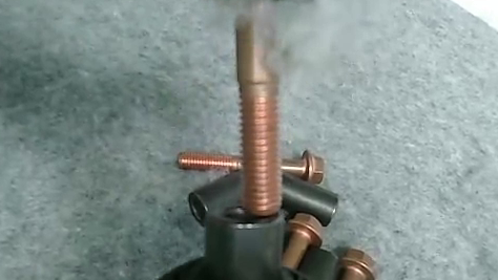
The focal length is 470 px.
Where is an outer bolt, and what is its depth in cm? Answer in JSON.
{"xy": [305, 229], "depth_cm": 21.3}
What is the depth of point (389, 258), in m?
0.230
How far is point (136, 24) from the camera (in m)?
0.292
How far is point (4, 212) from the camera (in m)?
0.195
